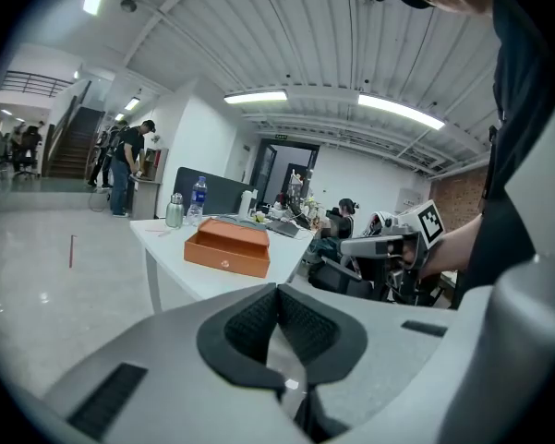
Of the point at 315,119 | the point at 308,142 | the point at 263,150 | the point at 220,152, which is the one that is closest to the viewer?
the point at 315,119

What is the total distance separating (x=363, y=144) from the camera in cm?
273.8

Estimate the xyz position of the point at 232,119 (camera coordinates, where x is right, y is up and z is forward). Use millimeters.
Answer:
(-1072, 2421, 2742)

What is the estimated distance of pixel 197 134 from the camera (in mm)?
2159

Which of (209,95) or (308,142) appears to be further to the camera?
(308,142)

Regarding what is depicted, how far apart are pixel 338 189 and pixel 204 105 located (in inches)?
138.17

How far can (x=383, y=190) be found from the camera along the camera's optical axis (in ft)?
9.513

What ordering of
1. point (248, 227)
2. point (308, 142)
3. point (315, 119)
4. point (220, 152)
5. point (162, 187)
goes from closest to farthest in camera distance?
1. point (248, 227)
2. point (162, 187)
3. point (315, 119)
4. point (220, 152)
5. point (308, 142)

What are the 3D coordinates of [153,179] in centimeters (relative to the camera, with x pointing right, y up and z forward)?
(-213.8, 72.0, 187.0)

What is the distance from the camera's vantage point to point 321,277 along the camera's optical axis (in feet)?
3.126

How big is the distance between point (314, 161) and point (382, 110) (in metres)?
2.071

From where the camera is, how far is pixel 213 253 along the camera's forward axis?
346 mm

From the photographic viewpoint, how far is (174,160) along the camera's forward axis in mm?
1979

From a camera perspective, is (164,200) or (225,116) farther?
(225,116)

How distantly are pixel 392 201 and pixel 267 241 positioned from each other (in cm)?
374.8

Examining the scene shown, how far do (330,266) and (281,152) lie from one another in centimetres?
385.9

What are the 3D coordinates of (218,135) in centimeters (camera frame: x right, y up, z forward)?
(-129.3, 189.2, 259.6)

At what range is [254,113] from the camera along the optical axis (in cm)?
289.6

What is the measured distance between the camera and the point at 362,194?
308.6 centimetres

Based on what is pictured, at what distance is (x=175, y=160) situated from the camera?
199.2 centimetres

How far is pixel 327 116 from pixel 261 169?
2.305 meters

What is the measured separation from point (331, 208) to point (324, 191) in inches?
18.33

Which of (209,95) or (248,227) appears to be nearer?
(248,227)
